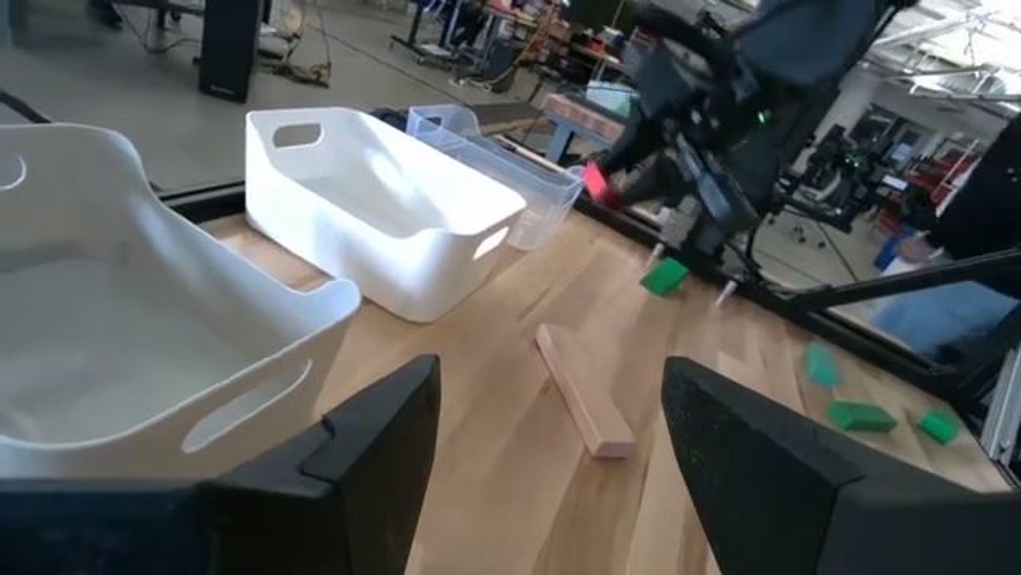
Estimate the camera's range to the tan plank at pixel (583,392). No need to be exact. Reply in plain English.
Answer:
The distance between the lens and the tan plank at pixel (583,392) is 36 centimetres.
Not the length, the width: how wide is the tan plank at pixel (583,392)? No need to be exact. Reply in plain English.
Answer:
A grasp on the tan plank at pixel (583,392) requires a jaw opening of about 3 centimetres.
